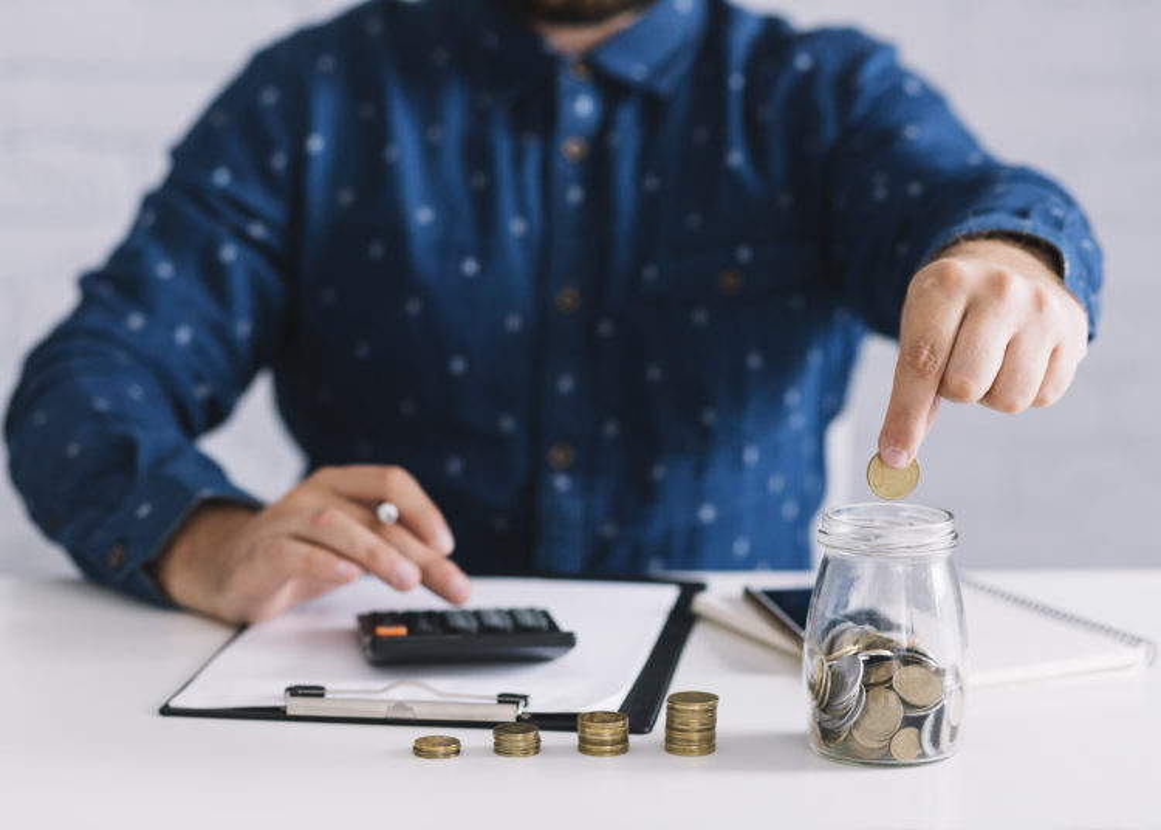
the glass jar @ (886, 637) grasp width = 6.5 cm
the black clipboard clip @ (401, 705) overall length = 10.9 cm
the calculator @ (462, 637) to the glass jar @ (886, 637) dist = 21.9 cm
